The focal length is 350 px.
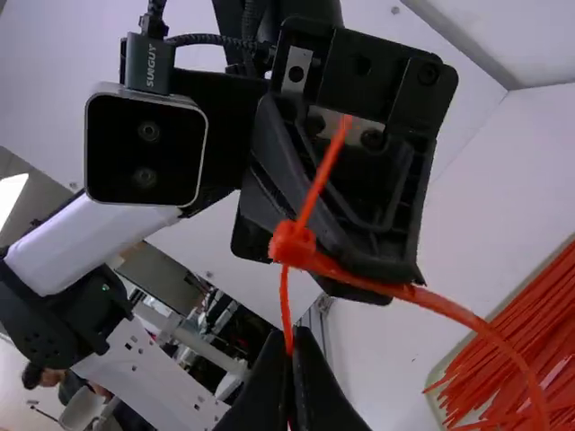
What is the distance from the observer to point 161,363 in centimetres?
39.3

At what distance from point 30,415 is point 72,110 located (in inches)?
125.54

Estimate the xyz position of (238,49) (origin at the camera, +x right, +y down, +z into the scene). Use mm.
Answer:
(-27, -92, 190)

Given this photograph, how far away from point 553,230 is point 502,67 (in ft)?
1.541

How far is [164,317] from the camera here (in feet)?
4.172

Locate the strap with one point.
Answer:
[287,334]

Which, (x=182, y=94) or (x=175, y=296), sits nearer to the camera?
(x=182, y=94)

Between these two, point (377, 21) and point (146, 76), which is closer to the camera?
point (146, 76)

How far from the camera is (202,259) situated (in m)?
0.886

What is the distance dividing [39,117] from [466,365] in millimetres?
993

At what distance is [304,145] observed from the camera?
0.107 m

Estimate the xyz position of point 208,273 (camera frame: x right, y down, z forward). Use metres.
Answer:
(-0.202, 0.137, 0.896)

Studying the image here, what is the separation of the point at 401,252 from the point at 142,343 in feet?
1.241

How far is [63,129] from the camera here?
0.828 meters

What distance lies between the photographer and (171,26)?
2.472ft

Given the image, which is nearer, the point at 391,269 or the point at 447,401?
the point at 391,269

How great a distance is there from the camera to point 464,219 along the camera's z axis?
2.025ft

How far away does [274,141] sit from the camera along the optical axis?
112mm
